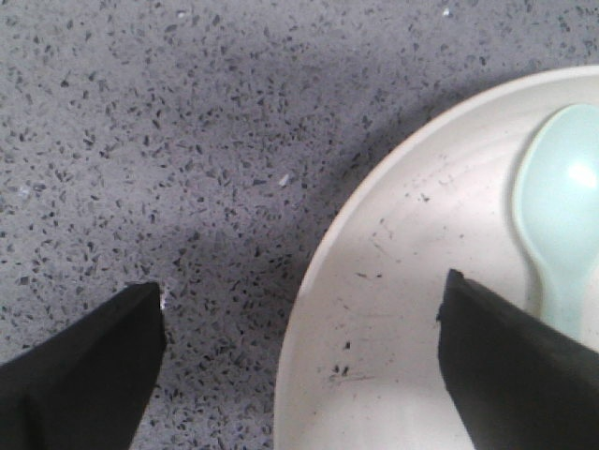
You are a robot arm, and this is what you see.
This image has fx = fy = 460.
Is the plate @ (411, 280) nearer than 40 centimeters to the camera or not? Yep.
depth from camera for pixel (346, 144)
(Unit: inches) 6.1 inches.
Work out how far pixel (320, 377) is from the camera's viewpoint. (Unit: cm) 14.8 centimeters.
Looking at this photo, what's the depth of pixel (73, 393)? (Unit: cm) 7.3 centimeters.
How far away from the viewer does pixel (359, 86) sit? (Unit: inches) 6.1 inches.
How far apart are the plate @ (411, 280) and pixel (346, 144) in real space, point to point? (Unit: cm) 5.0 centimeters.
